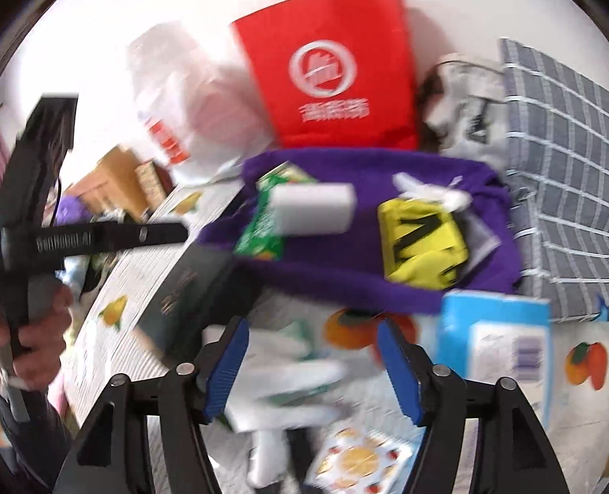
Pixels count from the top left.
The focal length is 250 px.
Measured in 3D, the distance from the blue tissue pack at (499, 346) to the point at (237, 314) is 22 centimetres.
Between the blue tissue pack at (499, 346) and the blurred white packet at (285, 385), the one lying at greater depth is the blurred white packet.
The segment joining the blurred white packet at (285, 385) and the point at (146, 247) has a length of 13 centimetres.
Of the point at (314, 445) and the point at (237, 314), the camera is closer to the point at (314, 445).
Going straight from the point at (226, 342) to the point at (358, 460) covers 14 centimetres.
